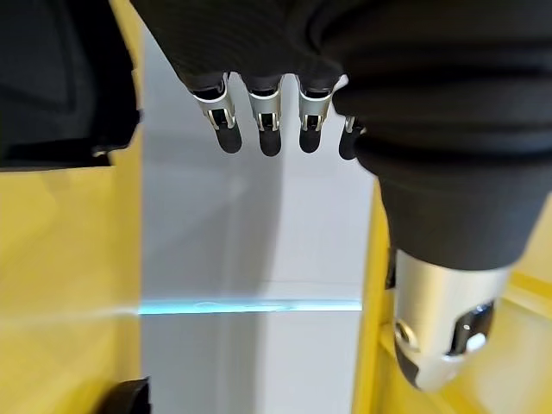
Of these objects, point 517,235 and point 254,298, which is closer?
point 517,235

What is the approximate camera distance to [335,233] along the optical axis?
0.686 m

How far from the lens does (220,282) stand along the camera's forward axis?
65.1cm

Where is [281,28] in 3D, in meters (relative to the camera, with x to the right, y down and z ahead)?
(0.000, -0.048, 0.067)

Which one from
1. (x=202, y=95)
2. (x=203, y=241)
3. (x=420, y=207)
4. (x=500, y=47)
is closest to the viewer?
(x=500, y=47)

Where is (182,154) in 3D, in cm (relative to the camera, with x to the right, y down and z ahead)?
(-22.0, -15.0, 60.0)

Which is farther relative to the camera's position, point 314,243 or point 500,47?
point 314,243

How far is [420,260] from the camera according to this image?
7.3 centimetres

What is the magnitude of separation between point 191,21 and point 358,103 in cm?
4.9

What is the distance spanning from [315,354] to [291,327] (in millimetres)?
109

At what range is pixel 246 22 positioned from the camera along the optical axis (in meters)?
0.068

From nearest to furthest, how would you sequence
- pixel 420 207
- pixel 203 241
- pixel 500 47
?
pixel 500 47
pixel 420 207
pixel 203 241

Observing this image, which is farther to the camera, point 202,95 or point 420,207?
point 202,95

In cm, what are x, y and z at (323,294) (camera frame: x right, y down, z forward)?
(10.8, 19.0, 71.1)

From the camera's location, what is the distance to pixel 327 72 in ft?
0.280

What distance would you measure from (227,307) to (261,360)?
17.3 cm

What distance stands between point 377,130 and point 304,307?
68.7cm

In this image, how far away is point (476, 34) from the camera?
43 millimetres

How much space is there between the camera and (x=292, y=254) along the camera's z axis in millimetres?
675

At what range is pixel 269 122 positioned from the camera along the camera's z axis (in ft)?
0.585

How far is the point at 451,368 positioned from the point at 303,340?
2.252 feet

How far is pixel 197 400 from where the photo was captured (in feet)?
2.242
